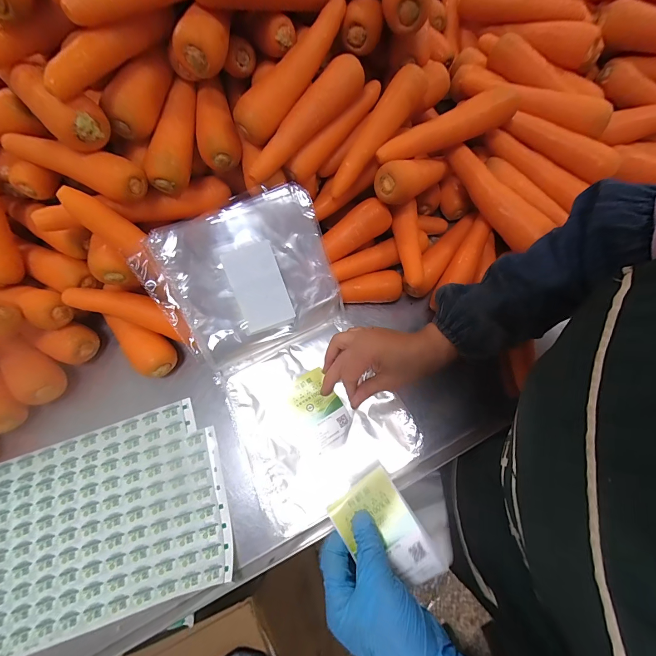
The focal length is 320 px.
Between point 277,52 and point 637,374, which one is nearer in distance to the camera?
point 637,374

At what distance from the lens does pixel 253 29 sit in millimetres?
355

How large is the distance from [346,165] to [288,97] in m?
0.094

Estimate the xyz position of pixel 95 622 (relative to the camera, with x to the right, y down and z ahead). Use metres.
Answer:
(-0.254, 0.322, 0.368)

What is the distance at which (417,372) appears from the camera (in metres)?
0.365

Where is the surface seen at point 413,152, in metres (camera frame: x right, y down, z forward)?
(0.107, -0.218, 0.389)

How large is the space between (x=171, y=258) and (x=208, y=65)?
20.1 centimetres

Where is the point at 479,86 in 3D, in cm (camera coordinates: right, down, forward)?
(22.3, -35.6, 45.7)

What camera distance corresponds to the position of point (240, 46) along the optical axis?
0.364m

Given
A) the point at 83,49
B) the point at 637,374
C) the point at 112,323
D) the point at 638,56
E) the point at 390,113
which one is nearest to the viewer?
the point at 637,374

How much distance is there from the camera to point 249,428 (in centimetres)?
40.6

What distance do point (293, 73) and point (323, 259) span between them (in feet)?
0.668

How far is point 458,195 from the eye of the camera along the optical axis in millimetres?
467

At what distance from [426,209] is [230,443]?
42.6cm

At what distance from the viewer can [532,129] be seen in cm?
43.3

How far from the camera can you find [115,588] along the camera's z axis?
377mm

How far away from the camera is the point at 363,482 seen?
304 millimetres

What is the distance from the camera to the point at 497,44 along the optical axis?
1.605ft

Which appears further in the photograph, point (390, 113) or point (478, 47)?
point (478, 47)

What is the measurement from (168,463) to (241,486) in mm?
96

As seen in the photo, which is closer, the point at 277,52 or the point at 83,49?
the point at 83,49

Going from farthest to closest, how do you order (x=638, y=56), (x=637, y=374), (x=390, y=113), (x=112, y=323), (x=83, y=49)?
(x=638, y=56) > (x=112, y=323) > (x=390, y=113) > (x=83, y=49) > (x=637, y=374)

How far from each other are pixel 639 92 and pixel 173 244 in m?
0.749
